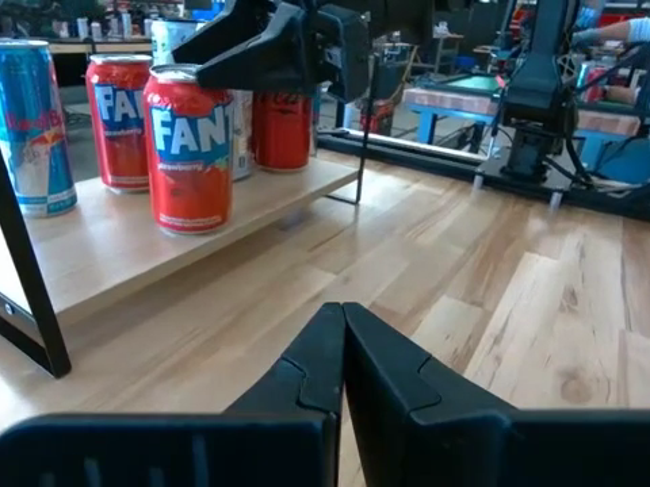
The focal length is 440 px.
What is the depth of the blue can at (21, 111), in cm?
32.3
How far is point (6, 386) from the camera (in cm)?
26.0
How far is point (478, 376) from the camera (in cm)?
29.2
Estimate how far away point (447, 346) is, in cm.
31.8
